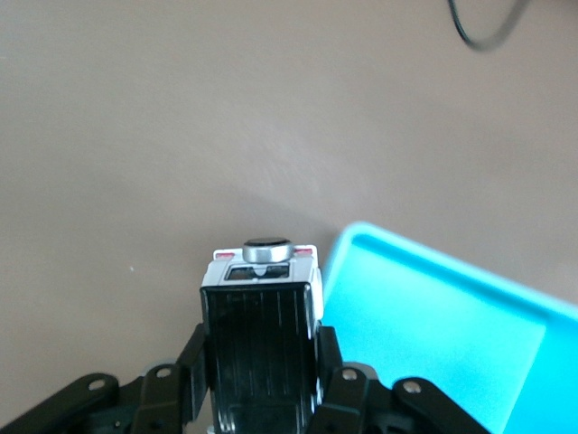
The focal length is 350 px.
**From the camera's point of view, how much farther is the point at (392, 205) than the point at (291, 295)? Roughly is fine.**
20 centimetres.

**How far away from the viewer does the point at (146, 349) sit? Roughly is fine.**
34 centimetres.

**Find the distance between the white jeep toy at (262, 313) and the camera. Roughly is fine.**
14 centimetres.

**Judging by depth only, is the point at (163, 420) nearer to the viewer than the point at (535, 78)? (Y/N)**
Y.

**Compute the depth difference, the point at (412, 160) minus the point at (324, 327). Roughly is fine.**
19 centimetres.

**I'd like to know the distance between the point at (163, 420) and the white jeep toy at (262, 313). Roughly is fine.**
6 centimetres.

